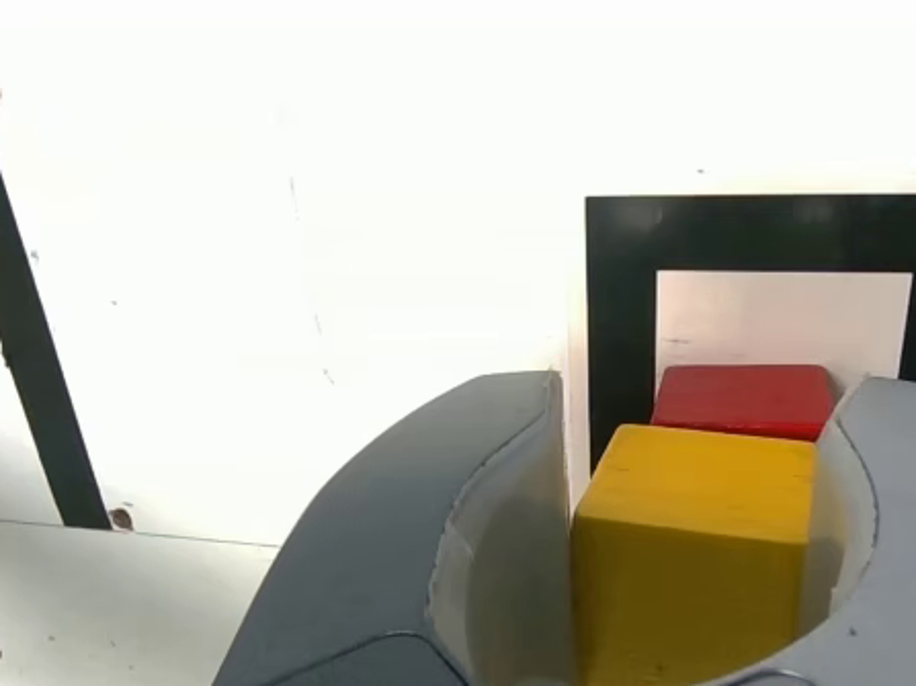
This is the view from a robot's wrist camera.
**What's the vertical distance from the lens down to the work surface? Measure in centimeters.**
20 cm

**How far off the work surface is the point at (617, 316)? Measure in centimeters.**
0 cm

